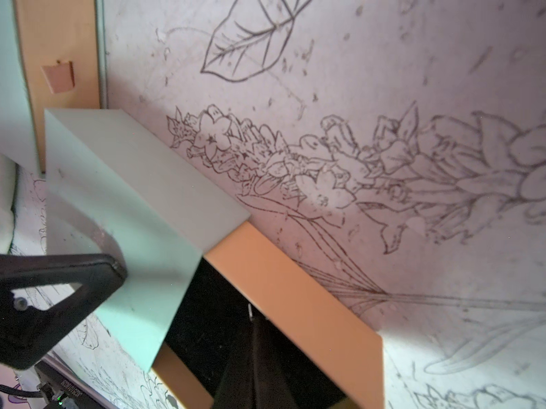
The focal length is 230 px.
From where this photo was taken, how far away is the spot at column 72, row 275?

86 millimetres

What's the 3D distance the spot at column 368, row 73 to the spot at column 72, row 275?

128 millimetres

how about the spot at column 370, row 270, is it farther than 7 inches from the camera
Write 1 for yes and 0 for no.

0

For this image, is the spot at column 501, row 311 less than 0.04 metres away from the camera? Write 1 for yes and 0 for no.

0

